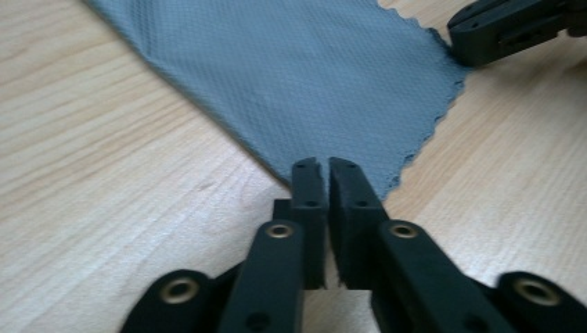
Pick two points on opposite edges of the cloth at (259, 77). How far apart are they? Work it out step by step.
Real size ≈ 14.6 cm
Endpoints: (142, 57), (446, 110)
Apparent size = √((446 − 142)² + (110 − 57)²) = 309 px
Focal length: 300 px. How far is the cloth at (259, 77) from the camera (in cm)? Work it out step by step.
Distance = focal length × real size / apparent size = 300 × 14.6 / 309 = 14.2 cm
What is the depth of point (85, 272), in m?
0.095
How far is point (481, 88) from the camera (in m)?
0.150
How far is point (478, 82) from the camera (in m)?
0.152
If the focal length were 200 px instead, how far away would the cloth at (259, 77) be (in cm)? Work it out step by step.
Distance = focal length × real size / apparent size = 200 × 14.6 / 309 = 9.4 cm
